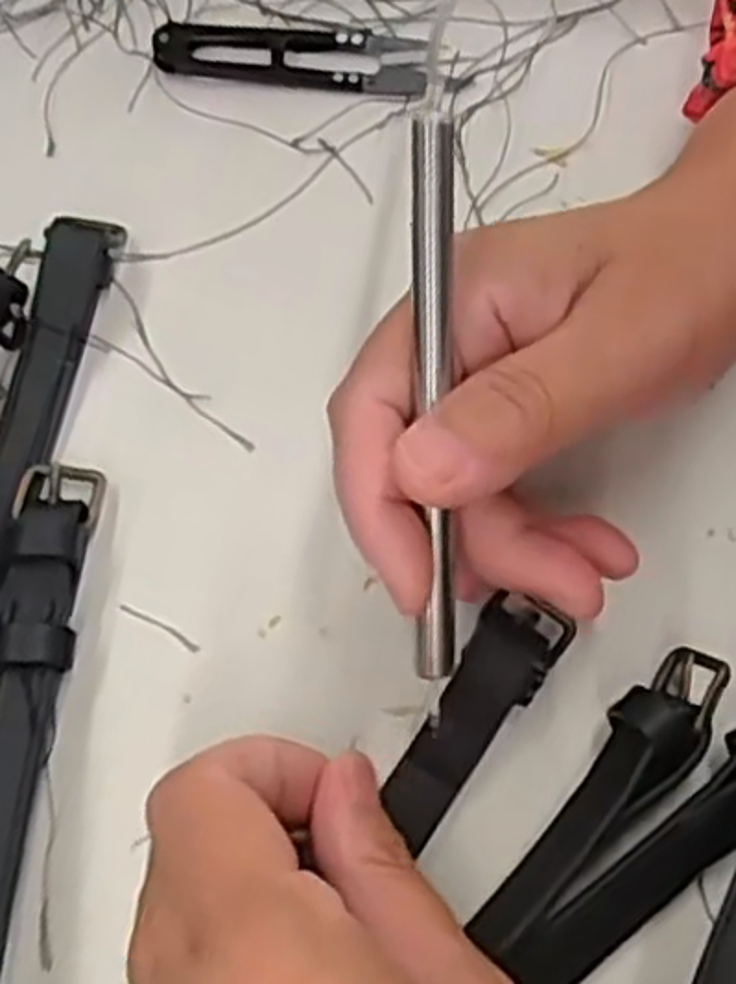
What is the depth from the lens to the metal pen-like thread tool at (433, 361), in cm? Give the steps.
Edges: (430, 107), (433, 682)
True span across the line of sight ~ 12.4 cm
Apparent span = sqrt((433 - 430)**2 + (682 - 107)**2) = 575 px
Focal length ~ 1110 px
Distance = focal length * true span / apparent span = 1110 * 12.4 / 575 = 23.9 cm
